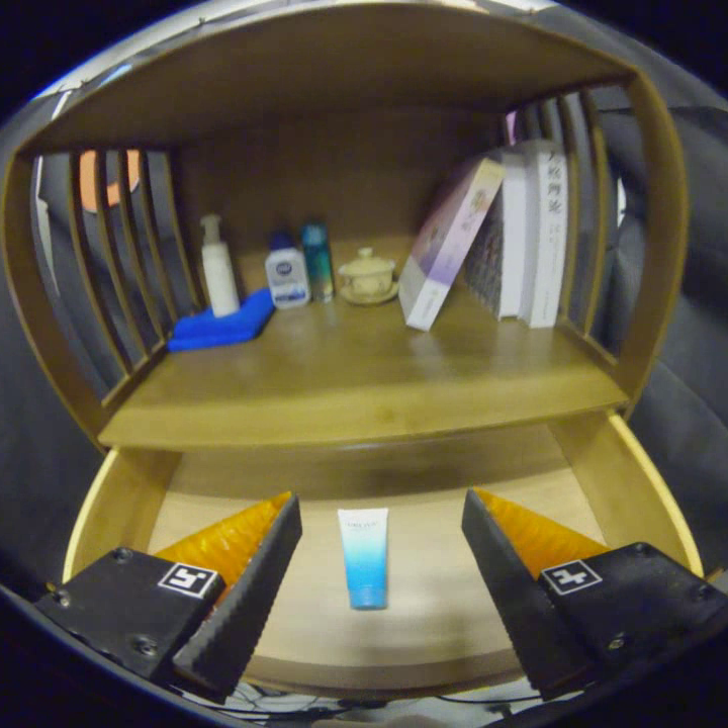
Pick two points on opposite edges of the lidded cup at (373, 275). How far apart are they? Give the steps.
Physical span ≈ 8.6 cm
Opposite edges: (337, 278), (394, 274)
Span in the image = √((394 - 337)² + (278 - 274)²) = 57 px
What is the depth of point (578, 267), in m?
0.31
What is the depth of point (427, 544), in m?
0.27
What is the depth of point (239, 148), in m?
0.37
